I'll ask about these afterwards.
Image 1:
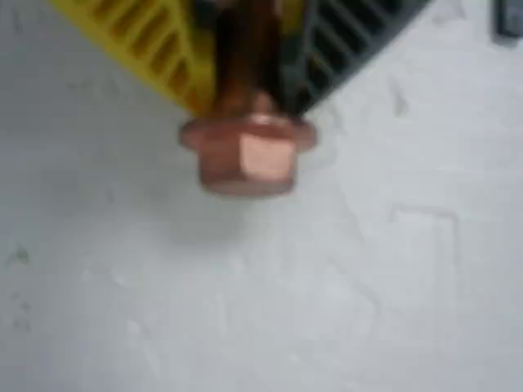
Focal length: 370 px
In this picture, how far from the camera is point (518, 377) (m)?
About 0.119 m.
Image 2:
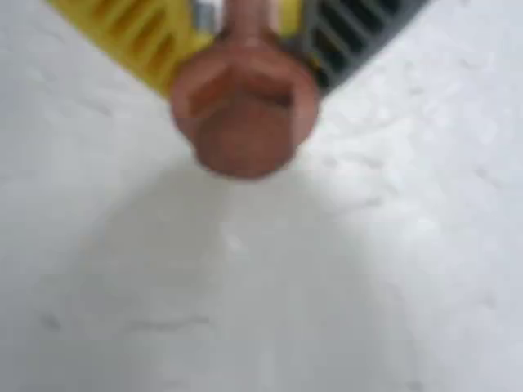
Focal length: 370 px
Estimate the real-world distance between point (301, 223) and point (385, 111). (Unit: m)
I get 0.055 m.
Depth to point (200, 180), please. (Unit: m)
Close to 0.150 m.
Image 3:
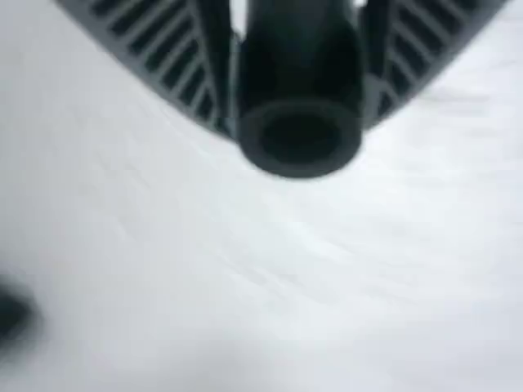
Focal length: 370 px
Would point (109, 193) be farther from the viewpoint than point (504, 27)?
yes
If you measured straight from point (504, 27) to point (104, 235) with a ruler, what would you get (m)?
It comes to 0.224 m.
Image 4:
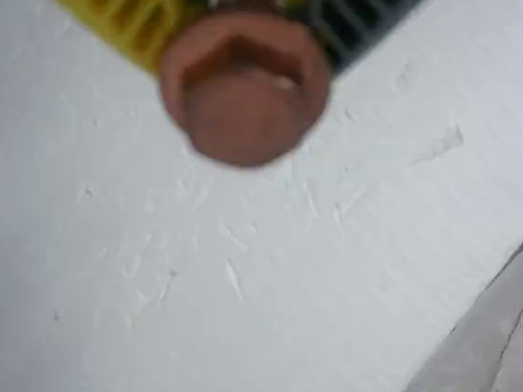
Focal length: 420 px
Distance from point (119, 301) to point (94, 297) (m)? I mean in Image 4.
That's roughly 0.018 m.
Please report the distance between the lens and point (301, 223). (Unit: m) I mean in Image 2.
Depth: 0.155 m.
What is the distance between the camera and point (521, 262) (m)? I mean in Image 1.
The depth is 0.124 m.
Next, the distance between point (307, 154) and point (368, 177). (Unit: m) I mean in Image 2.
Close to 0.026 m.
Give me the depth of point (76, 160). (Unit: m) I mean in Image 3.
0.200 m, roughly.
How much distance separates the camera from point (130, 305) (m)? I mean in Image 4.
Somewhere near 0.287 m.
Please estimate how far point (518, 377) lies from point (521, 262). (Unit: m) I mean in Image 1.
Roughly 0.037 m.
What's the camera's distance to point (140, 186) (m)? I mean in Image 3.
Depth: 0.200 m.
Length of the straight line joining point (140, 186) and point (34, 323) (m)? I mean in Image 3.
About 0.126 m apart.
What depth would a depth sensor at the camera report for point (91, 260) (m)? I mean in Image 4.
About 0.290 m from the camera.
